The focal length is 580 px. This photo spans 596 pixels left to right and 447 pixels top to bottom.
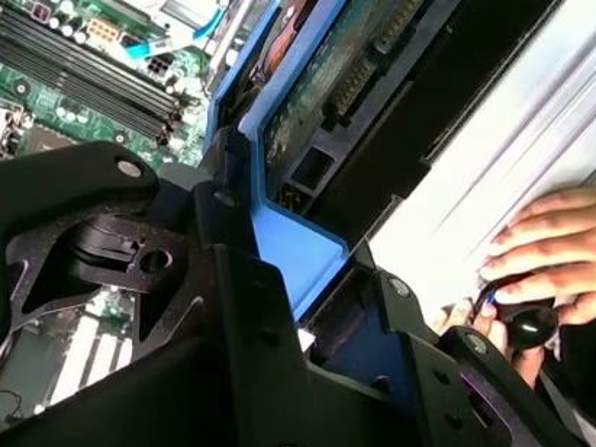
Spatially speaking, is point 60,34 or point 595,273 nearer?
point 60,34

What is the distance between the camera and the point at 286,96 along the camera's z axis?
0.155 metres

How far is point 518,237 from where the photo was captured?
18.49 inches

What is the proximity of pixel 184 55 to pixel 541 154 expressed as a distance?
0.921 feet

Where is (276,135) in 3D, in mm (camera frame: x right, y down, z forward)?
(-6, -23, 152)

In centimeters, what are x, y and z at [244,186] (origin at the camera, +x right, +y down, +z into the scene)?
(-1.3, -0.9, 13.4)

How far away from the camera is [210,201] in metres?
0.113

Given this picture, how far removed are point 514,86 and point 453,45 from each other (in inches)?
13.39

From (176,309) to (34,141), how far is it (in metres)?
0.348

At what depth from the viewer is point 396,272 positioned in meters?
0.506

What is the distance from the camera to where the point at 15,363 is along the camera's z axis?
1.248 feet

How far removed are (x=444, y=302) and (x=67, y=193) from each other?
1.548 ft

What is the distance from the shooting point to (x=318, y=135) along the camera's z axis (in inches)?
5.21

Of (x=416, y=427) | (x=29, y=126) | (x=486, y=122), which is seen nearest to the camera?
(x=416, y=427)

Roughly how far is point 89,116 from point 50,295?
0.328 metres

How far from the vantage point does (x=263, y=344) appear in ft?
0.266

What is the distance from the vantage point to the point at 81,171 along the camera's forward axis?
98 millimetres

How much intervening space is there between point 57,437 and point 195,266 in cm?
4.4

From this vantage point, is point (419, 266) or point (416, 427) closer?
point (416, 427)

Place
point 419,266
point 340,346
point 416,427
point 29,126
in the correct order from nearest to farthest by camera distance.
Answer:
point 416,427 → point 340,346 → point 29,126 → point 419,266

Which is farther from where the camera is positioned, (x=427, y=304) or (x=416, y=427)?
(x=427, y=304)

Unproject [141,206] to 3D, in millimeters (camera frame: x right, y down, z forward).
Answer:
(-29, -3, 105)

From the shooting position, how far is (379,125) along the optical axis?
0.425 feet
